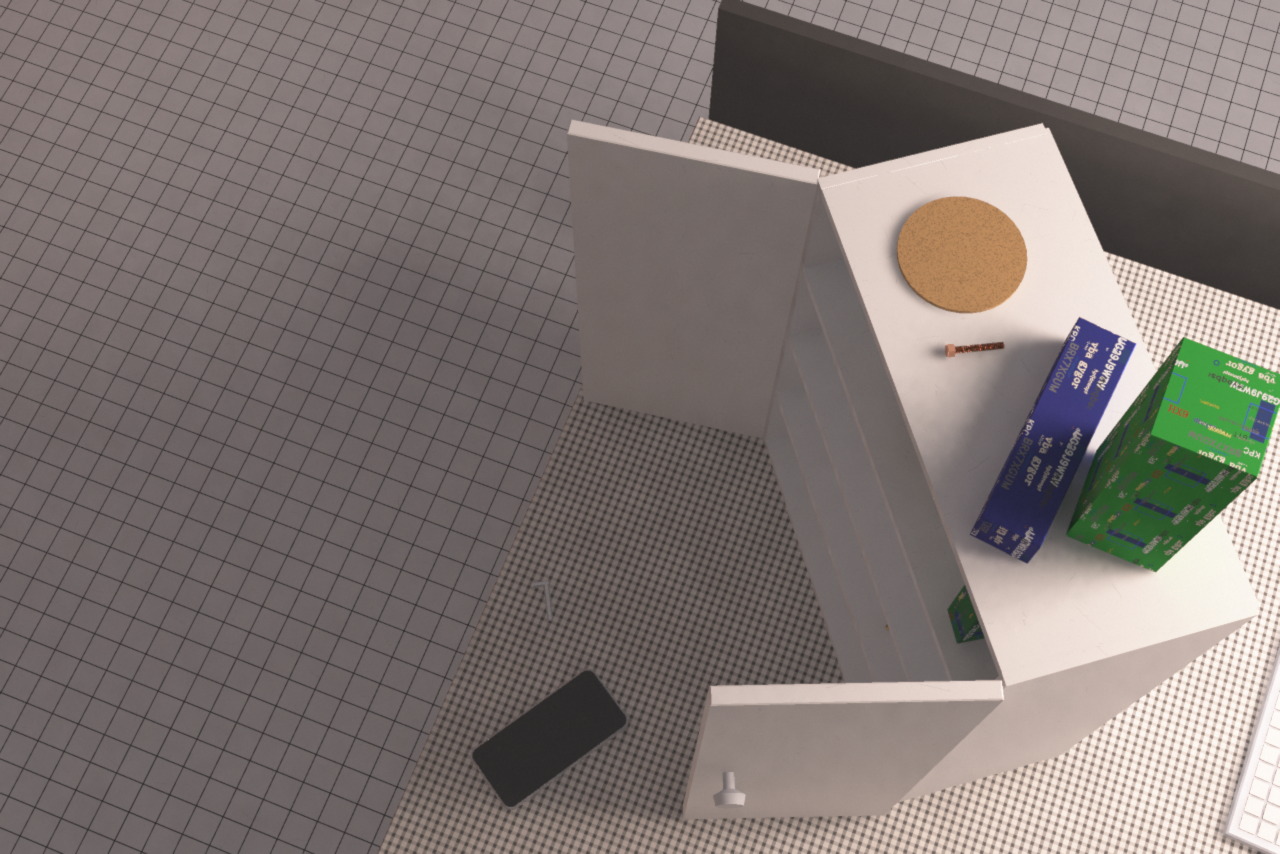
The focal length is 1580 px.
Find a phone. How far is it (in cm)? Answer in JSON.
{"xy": [549, 739], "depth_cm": 162.5}
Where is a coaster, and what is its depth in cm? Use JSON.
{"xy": [962, 254], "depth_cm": 122.2}
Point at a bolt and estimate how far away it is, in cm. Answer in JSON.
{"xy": [972, 348], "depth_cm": 118.9}
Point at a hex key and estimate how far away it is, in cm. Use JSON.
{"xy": [547, 597], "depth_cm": 168.5}
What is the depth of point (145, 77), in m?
2.666
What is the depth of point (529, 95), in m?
2.659
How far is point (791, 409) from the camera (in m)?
1.617
